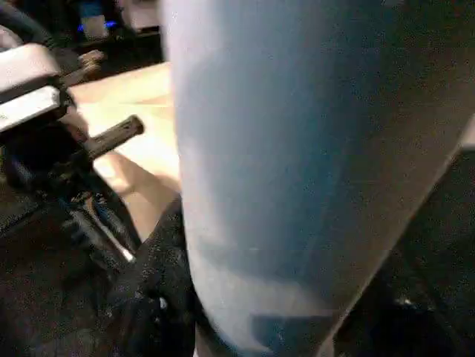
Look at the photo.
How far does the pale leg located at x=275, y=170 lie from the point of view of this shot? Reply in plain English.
The pale leg located at x=275, y=170 sits about 1.8 in away.

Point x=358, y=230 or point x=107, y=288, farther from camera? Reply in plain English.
The farther one is point x=107, y=288.

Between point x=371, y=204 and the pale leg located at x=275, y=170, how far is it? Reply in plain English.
0.7 in

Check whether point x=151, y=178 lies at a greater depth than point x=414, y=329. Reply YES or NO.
YES

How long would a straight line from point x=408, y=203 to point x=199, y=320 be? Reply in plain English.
Close to 2.5 in.

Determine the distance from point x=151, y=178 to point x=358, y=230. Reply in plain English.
That's roughly 10.3 in.

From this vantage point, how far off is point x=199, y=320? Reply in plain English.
3.3 in from the camera.

